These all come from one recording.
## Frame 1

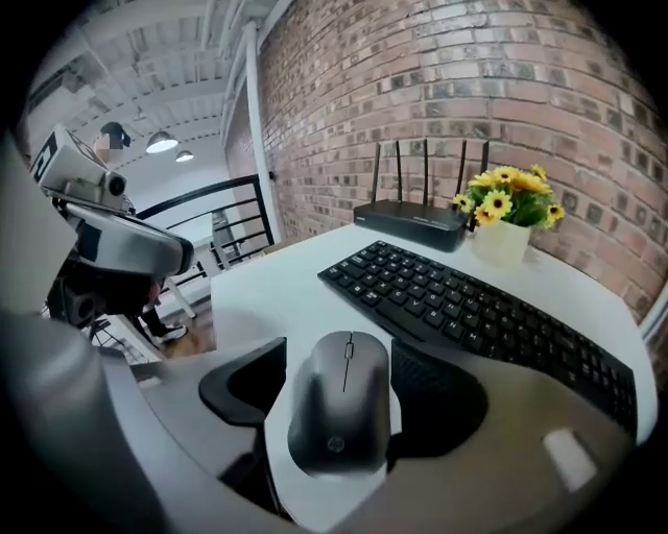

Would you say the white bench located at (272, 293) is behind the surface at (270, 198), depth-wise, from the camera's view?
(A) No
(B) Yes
A
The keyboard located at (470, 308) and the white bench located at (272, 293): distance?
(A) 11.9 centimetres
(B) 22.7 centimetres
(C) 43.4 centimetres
B
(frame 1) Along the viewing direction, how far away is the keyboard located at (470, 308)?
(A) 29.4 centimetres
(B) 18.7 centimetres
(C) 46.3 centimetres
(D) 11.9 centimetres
D
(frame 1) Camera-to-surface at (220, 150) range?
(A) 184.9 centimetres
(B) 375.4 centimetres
B
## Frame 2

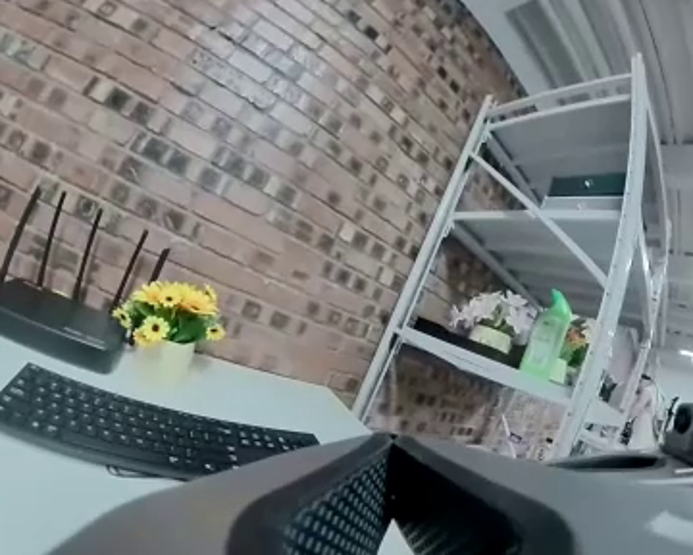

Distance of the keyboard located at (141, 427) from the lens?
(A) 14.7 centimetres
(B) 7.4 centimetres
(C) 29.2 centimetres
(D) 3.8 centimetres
C
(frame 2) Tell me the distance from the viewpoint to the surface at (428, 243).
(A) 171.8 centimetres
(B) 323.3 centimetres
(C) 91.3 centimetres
C
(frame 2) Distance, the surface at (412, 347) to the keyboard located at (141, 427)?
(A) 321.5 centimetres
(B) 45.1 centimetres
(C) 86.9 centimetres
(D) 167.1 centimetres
C
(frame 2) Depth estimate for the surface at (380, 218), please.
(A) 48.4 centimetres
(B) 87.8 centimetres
B
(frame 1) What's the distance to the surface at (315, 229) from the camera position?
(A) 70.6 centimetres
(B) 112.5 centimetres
B
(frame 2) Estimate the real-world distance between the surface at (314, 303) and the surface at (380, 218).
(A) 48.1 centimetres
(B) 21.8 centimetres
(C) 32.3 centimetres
C
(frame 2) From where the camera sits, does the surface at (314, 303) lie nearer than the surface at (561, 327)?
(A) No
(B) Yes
A
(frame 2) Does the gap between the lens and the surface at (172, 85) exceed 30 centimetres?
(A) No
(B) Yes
B
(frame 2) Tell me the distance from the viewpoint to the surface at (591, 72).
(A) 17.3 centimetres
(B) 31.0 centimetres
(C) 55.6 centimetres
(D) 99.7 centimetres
D
